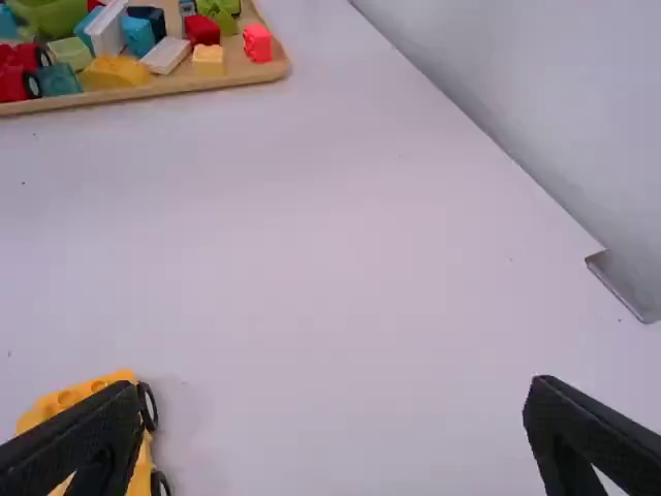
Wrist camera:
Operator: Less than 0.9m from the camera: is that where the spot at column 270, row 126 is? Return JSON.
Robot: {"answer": true}
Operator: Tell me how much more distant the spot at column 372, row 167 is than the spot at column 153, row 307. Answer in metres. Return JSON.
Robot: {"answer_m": 0.108}
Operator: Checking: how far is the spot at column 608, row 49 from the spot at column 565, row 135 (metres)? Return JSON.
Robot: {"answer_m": 0.075}
